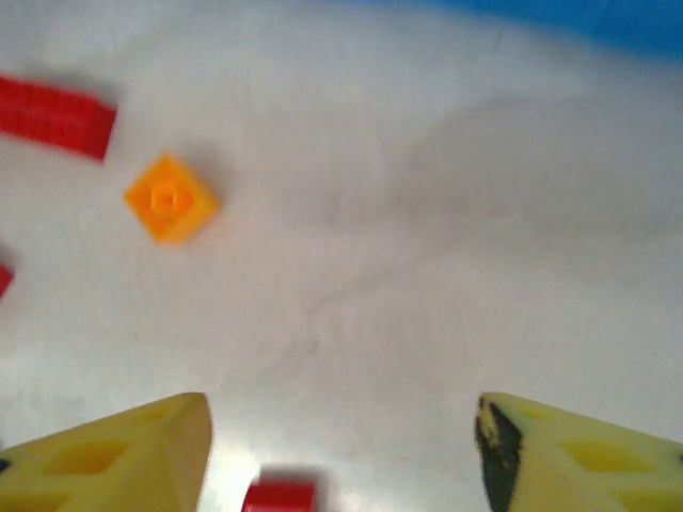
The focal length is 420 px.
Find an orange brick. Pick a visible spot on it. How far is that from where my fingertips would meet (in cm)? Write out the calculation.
Where the fingertips would meet: at (343, 415), depth ≈ 9.3 cm
Orange brick: at (169, 196), depth ≈ 20.1 cm
Ahead = object depth − fingertip depth = 20.1 − 9.3 = 10.8 cm
Right of the fingertips ≈ -8.2 cm
Down from the fingertips ≈ -6.4 cm
Distance = √(ahead² + right² + down²) = √(10.8² + (-8.2)² + (-6.4)²) = 15.0 cm
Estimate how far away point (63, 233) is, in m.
0.23
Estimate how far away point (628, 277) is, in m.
0.18
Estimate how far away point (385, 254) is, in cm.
20.1
